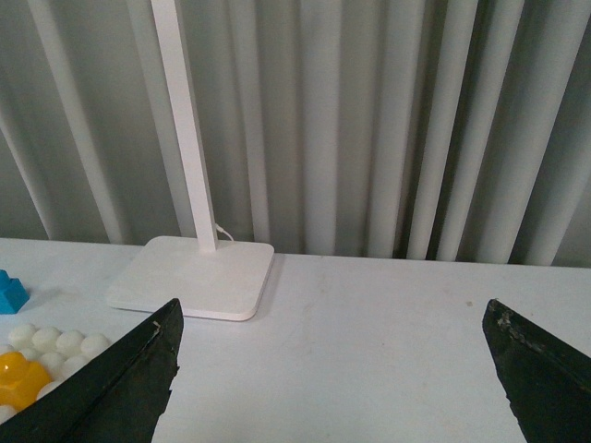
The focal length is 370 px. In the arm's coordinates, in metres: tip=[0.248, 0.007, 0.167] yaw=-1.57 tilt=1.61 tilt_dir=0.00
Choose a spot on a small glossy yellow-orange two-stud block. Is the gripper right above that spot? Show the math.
Small glossy yellow-orange two-stud block: pixel (23, 377)
Where the gripper would land: below the image
Offset right in the image ≈ -0.258 m
Offset up in the image ≈ 0.147 m
Image right, in the arm's axes = (cos(yaw), sin(yaw)) = (cos(-1.57), sin(-1.57)) = (0.001, -1.000)
Image up, in the arm's axes = (-sin(yaw), cos(yaw)) = (1.000, 0.001)
Move = offset right · image right + offset up · image up = -0.258 · (0.001, -1.000) + 0.147 · (1.000, 0.001) = (0.147, 0.258) m
New position = tip + move = (0.248, 0.007) + (0.147, 0.258) = (0.395, 0.265) m
Distance to move = √(0.147² + 0.258²) = 0.297 m
Lined up (within 0.02 m)? 0.297 ≥ 0.02, so no
